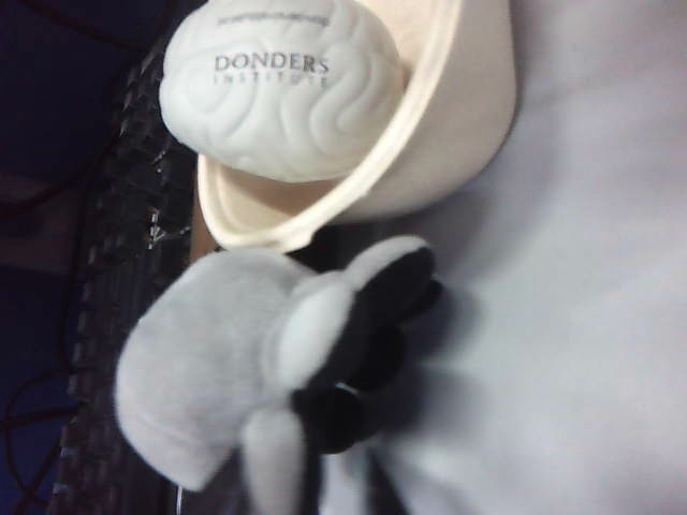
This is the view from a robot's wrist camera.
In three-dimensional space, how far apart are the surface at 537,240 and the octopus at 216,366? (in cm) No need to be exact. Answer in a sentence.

Going straight from the surface at 537,240 to the octopus at 216,366 covers 8 centimeters.

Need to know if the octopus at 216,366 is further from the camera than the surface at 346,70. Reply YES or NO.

NO.

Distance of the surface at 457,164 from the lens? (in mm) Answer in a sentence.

Seen from the camera, the surface at 457,164 lies at a depth of 121 millimeters.

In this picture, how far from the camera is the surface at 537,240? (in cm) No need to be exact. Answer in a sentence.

The estimated depth of the surface at 537,240 from the camera is 12 centimeters.

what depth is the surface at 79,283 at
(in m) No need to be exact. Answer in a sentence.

The surface at 79,283 is at a depth of 0.33 meters.

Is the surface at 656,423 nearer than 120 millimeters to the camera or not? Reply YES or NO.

YES.

